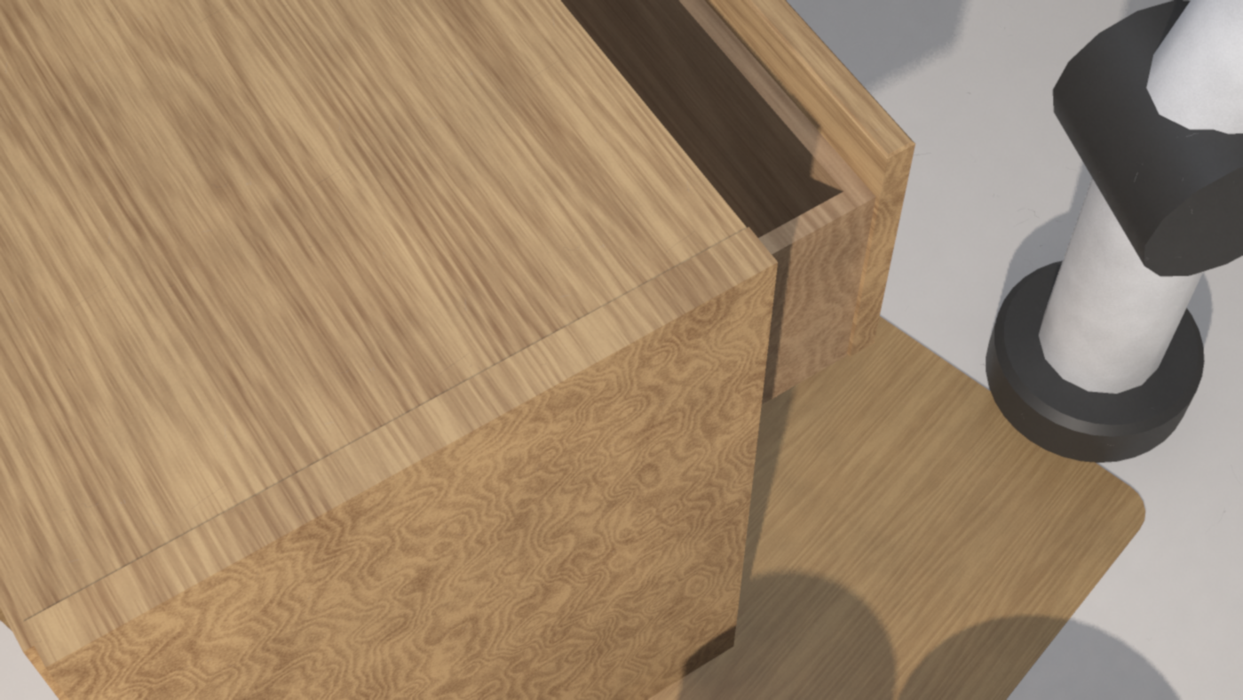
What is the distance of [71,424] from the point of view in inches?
22.01

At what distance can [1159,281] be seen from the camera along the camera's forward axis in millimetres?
804

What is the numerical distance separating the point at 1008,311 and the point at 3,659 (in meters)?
0.504

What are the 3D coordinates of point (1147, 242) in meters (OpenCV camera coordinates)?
(0.208, -0.042, 0.739)

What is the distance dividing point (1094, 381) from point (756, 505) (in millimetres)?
170

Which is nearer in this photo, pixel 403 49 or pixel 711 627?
pixel 403 49

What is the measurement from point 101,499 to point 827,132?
0.920ft

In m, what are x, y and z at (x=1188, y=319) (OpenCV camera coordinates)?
(0.276, -0.015, 0.909)

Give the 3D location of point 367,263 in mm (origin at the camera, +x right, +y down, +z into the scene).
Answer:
(-80, -27, 588)

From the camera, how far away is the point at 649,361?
588 millimetres

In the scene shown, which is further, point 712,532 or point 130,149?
point 712,532

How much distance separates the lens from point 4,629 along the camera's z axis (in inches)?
34.24

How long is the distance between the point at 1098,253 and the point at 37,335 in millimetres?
454

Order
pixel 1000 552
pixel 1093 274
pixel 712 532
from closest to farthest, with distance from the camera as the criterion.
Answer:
pixel 712 532
pixel 1093 274
pixel 1000 552

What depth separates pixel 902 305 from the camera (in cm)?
95.7

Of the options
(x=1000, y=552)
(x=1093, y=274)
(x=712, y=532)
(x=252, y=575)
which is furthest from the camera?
(x=1000, y=552)

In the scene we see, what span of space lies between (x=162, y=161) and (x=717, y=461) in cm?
22.4

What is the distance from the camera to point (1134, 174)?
739 mm

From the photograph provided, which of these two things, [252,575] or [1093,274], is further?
[1093,274]

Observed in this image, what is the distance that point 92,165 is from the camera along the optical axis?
1.996ft

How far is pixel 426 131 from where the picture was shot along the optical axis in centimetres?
61.4

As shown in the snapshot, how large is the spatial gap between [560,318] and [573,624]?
188 millimetres

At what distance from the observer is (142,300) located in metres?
0.581
